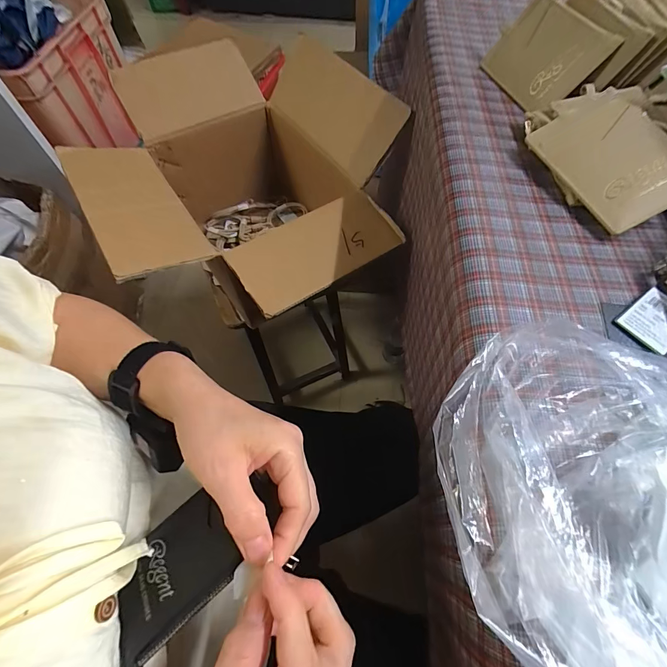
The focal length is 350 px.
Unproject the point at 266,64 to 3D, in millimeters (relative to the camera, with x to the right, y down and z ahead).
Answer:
(-250, -1022, 1370)

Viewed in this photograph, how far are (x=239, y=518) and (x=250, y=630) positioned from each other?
5.2cm

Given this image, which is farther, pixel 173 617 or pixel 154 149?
pixel 154 149

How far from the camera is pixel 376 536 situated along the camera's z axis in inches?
18.67

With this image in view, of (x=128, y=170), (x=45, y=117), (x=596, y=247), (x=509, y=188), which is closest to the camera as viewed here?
(x=596, y=247)

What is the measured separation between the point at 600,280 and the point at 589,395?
0.311 ft

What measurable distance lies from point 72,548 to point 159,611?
0.061m

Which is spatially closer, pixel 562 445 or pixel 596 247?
pixel 562 445

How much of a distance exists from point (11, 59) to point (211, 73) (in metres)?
0.475

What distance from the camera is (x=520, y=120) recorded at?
1.090ft

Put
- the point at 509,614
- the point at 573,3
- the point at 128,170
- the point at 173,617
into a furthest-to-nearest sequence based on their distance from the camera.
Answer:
the point at 128,170, the point at 573,3, the point at 173,617, the point at 509,614

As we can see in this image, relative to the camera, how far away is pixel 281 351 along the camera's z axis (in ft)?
3.289

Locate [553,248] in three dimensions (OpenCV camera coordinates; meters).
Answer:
(0.161, -0.062, 0.252)

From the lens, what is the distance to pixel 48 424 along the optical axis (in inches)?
8.24

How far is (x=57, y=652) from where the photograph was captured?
168mm

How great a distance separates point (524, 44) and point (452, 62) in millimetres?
71

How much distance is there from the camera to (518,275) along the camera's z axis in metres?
0.236

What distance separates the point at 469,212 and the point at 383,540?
0.431 metres

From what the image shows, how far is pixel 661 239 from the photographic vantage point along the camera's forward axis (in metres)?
0.259

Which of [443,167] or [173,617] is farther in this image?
[443,167]

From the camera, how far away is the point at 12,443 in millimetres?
187

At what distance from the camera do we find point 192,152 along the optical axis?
56.4 centimetres

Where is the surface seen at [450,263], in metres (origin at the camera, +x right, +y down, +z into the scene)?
(0.087, -0.051, 0.256)
